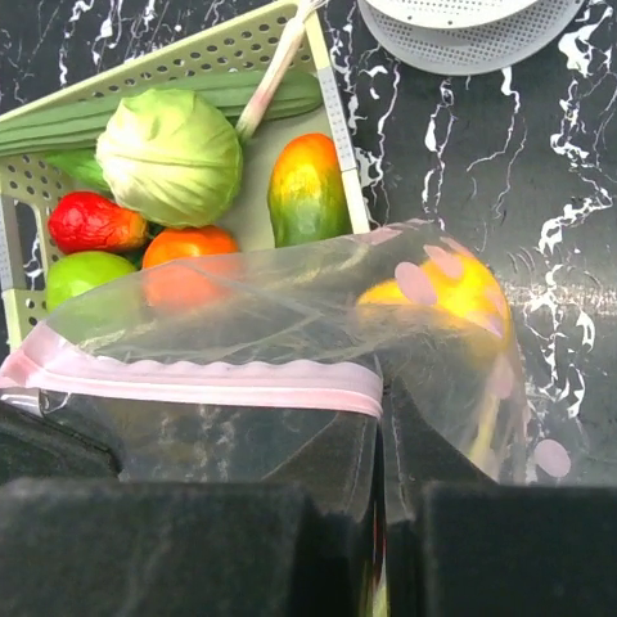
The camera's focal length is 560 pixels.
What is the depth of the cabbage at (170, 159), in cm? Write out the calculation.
True size ≈ 9.2 cm
Endpoints: (141, 213), (204, 99)
Size in the image = √((204 − 141)² + (213 − 99)²) = 130 px
Distance from the camera = focal length × true size ÷ size in the image = 560 × 9.2 ÷ 130 = 39.6 cm
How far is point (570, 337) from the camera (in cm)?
41.3
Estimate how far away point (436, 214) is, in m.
0.45
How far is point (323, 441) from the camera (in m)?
0.10
